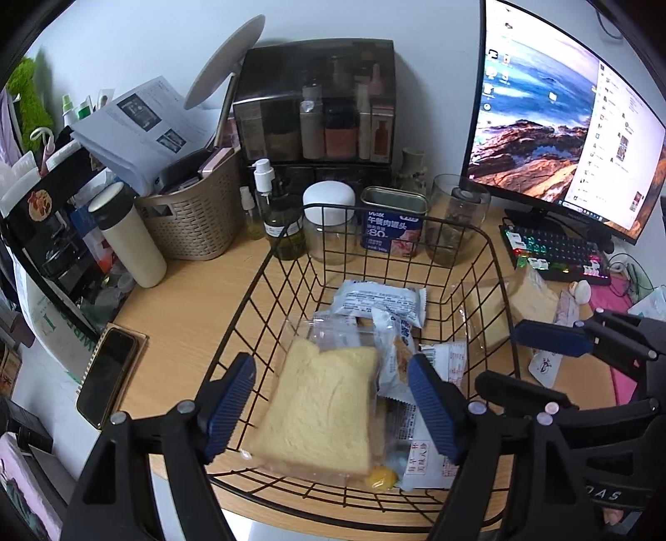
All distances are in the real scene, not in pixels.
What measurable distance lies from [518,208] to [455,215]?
0.354 m

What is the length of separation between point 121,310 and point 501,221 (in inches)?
29.75

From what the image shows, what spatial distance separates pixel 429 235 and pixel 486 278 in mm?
119

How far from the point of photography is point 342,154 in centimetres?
34.8

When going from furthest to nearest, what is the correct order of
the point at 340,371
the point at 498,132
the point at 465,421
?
1. the point at 498,132
2. the point at 340,371
3. the point at 465,421

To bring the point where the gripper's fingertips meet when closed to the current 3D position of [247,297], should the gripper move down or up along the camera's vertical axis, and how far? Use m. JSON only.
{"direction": "up", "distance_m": 0.024}

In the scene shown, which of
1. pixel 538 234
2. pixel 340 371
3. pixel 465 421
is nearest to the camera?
pixel 465 421

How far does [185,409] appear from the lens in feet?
0.225

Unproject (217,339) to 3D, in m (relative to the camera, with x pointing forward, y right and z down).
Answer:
(0.298, -0.143, 0.071)

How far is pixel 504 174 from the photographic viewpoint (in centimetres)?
29.9

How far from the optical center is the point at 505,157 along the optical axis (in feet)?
0.914

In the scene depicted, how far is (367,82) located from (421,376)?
38.2 cm

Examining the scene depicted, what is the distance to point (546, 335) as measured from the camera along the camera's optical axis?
0.377 ft

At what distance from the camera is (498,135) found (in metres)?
0.257

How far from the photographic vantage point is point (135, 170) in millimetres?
239

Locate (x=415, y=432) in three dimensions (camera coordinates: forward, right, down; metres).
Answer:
(0.184, 0.074, 0.128)

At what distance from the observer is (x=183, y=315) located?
0.323 meters

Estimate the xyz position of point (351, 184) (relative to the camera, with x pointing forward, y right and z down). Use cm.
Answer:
(37.1, 3.3, -15.1)

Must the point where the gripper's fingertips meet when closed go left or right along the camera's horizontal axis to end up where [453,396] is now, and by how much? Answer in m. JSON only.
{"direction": "right", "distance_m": 0.044}

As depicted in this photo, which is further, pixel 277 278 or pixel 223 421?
pixel 277 278

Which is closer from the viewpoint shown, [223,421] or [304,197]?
[223,421]

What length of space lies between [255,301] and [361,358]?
0.617ft

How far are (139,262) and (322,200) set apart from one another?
0.297 metres

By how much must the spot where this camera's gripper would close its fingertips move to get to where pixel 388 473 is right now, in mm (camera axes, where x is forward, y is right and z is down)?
(29, 47, 117)

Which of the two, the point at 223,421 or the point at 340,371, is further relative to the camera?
the point at 340,371

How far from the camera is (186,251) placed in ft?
1.235

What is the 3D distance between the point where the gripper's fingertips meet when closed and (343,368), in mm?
72
